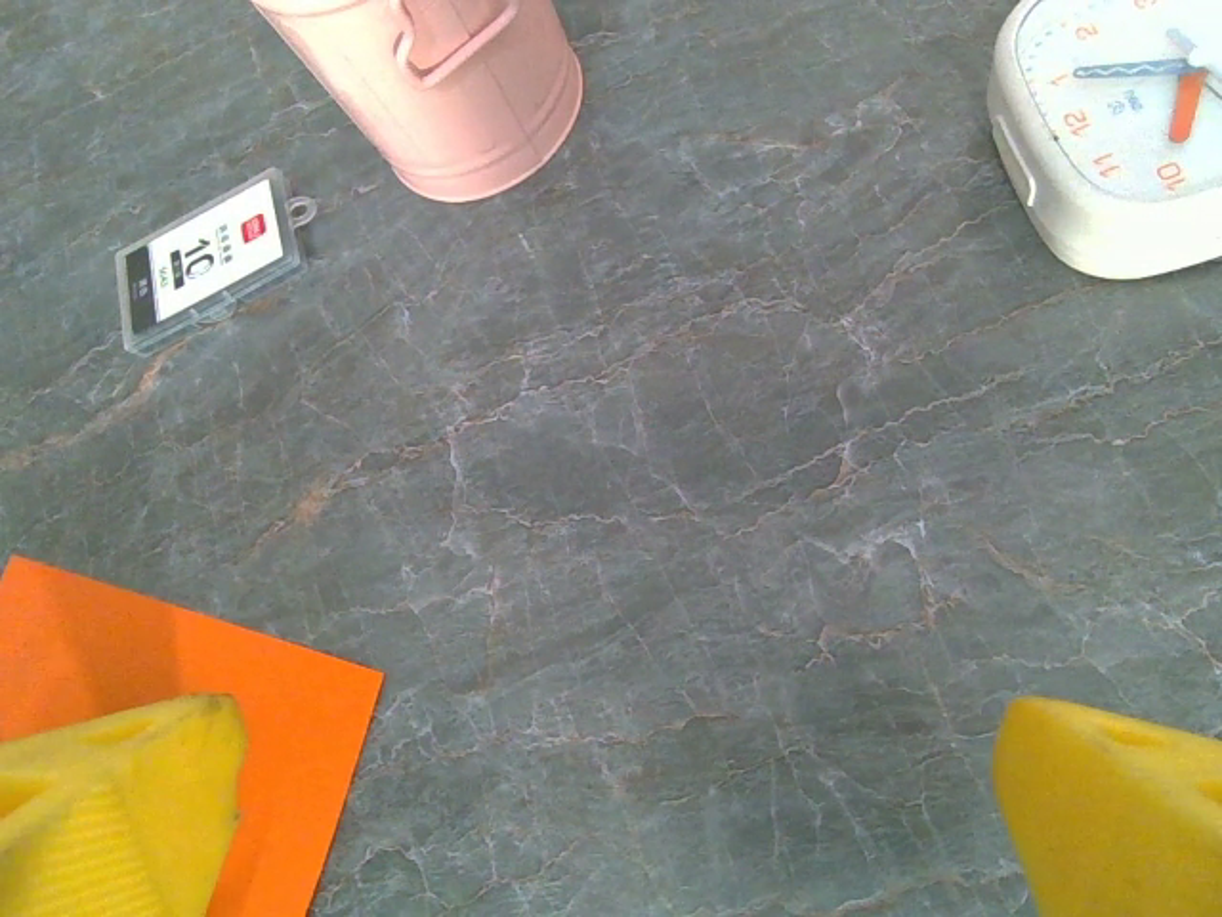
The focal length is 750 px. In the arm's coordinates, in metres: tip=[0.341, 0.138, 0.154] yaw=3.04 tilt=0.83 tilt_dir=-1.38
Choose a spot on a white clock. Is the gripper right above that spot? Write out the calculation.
White clock: pixel (1104, 86)
Going straight down, the gripper lands at: (762, 719)
Gap right in the picture: about 0.112 m
Gap up in the picture: about 0.170 m
Picture right, in the arm's axes = (cos(yaw), sin(yaw)) = (cos(3.04), sin(3.04)) = (-0.995, 0.101)
Picture up, in the arm's axes = (-sin(yaw), cos(yaw)) = (-0.101, -0.995)
Move = gap right * picture right + gap up * picture up = 0.112 * (-0.995, 0.101) + 0.170 * (-0.101, -0.995) = (-0.129, -0.158) m
New position = tip + move = (0.341, 0.138) + (-0.129, -0.158) = (0.212, -0.020) m
Distance to move = sqrt((-0.129)^2 + (-0.158)^2) = 0.204 m
Lined up (within 0.02 m)? 0.204 >= 0.02, so no
